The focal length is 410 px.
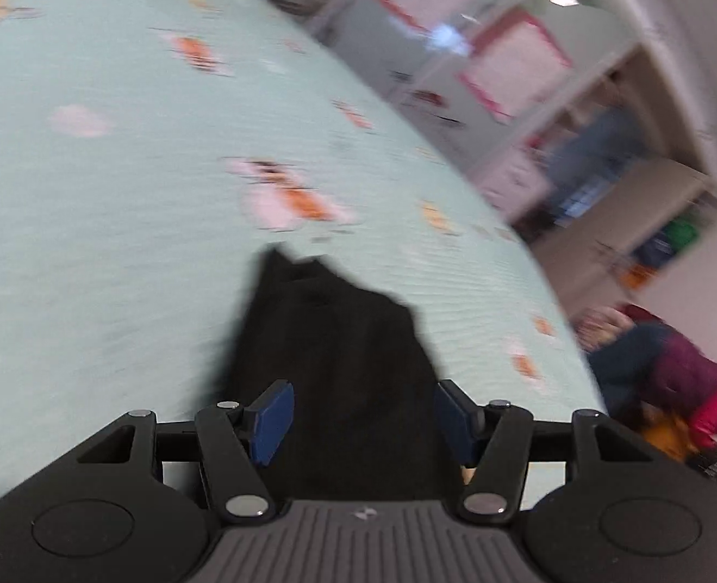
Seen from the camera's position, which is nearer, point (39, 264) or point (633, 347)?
point (39, 264)

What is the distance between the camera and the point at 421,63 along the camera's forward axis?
2.117m

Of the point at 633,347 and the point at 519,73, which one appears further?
the point at 519,73

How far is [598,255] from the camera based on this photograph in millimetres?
2624

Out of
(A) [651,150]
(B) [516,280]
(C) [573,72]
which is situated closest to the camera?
(B) [516,280]

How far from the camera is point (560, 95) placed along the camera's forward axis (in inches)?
82.09

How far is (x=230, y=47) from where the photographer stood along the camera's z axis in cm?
62.7

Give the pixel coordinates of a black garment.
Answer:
[340, 356]

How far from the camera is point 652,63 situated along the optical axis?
1.819 meters

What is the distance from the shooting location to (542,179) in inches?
95.02

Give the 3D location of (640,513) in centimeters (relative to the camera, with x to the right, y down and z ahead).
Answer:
(4.7, 3.8, 4.8)

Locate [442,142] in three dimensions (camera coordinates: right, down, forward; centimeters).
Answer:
(51.7, -92.4, 237.3)

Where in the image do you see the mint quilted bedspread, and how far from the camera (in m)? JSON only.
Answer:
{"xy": [100, 193], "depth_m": 0.242}

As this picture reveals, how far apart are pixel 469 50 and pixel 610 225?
1742 millimetres

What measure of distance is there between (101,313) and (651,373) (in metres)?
1.696

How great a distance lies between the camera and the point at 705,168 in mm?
2091

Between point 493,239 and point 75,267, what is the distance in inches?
48.65

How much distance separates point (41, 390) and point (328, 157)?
53.9 cm

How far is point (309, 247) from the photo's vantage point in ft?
1.340

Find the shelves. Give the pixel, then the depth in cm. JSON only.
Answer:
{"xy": [617, 182], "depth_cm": 306.6}
